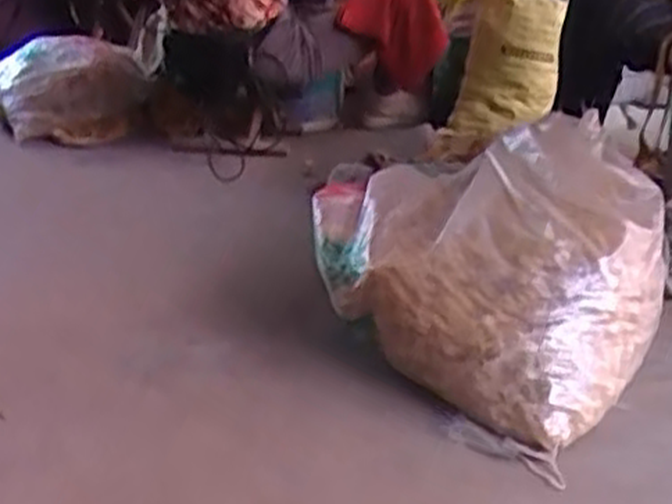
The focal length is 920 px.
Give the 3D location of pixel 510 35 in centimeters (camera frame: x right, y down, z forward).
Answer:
(48.9, -60.8, 258.4)

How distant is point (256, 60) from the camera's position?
7.069ft

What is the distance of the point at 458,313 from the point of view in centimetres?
113.0

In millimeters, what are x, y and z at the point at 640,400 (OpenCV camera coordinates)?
(391, 190, 1178)

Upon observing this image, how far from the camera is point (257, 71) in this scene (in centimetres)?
222.7

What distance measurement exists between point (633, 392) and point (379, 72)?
55.71 inches

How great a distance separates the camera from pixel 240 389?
3.991 feet

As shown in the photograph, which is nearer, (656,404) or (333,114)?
(656,404)

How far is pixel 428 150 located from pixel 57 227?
848 millimetres

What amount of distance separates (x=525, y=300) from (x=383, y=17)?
148.2cm

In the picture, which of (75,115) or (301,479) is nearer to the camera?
(301,479)

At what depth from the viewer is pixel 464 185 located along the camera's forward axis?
4.458ft

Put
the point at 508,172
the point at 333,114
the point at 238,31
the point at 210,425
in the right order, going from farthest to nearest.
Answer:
the point at 333,114
the point at 238,31
the point at 508,172
the point at 210,425

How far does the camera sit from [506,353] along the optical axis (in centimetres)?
109.9

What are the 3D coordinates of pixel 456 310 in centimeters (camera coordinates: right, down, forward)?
(14.8, 7.2, 113.5)

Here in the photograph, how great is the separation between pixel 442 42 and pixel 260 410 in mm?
1444

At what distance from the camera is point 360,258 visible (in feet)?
4.045

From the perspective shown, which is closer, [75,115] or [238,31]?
[238,31]

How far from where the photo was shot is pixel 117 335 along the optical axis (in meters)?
1.407

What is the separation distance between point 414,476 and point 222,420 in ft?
0.847

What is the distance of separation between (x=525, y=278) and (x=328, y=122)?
5.459ft

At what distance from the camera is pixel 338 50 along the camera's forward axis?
2461mm

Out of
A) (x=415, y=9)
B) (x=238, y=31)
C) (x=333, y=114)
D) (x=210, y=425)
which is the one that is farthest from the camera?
(x=333, y=114)
